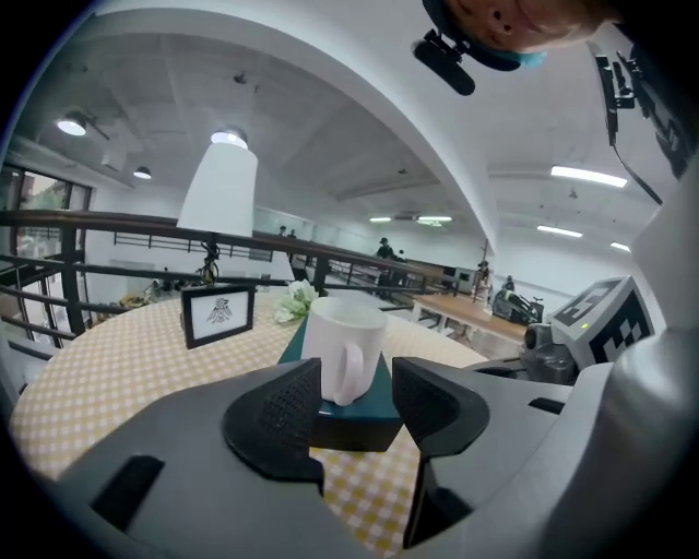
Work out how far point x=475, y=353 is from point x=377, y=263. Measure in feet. I get 2.7 ft.
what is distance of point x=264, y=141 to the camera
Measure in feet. The camera is 8.8 ft from point x=264, y=141.
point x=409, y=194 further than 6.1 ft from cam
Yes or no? Yes.
